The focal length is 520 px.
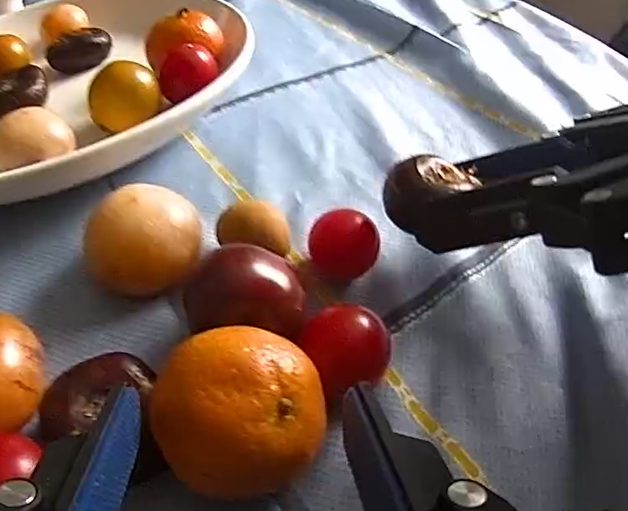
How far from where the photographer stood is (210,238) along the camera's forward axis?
211mm

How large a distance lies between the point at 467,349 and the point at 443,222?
4.7 cm

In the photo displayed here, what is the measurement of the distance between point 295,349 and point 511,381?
0.281ft

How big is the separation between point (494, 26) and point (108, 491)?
1.408 ft

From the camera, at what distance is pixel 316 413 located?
0.417ft

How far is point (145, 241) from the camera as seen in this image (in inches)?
6.82

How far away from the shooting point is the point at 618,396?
161 millimetres

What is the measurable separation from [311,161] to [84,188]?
11.2cm

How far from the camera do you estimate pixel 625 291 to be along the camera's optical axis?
195 millimetres

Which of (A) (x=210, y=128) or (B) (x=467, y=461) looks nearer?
(B) (x=467, y=461)

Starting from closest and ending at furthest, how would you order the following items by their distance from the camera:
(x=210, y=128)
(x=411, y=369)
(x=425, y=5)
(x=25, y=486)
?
1. (x=25, y=486)
2. (x=411, y=369)
3. (x=210, y=128)
4. (x=425, y=5)

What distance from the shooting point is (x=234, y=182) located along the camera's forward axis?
0.24 m

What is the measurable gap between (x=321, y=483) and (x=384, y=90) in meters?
0.24

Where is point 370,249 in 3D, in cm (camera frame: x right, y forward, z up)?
(2.1, 19.1, 0.2)

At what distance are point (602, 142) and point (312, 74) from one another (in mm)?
194

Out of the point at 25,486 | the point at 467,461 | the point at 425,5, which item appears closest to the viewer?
the point at 25,486

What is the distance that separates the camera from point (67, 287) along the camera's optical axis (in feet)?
0.62

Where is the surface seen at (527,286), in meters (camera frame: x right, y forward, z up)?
(0.089, 0.202, -0.012)

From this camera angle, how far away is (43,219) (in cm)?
21.4

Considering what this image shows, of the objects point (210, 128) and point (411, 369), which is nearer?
point (411, 369)

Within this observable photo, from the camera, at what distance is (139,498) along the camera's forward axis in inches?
5.27

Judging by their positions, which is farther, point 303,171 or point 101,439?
point 303,171

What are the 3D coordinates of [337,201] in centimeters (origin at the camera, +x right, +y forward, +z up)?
(1.1, 23.3, 2.4)
